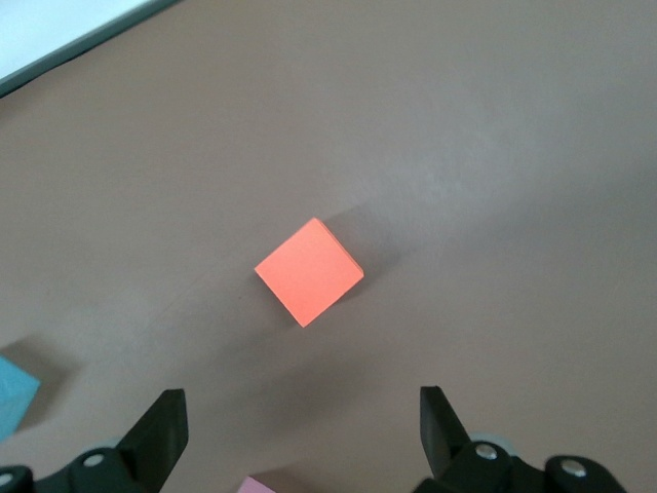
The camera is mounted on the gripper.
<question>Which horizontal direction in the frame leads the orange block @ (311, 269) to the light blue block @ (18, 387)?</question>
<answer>Left.</answer>
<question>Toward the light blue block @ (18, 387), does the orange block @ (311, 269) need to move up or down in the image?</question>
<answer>Down.</answer>
